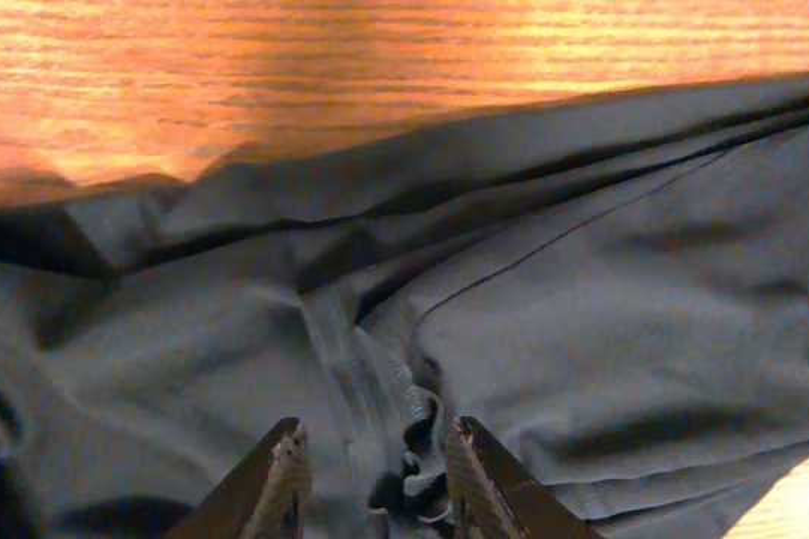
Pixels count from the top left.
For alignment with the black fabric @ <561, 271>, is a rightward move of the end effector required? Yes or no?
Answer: yes
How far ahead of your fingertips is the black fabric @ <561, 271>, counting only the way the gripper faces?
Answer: roughly 0.097 meters
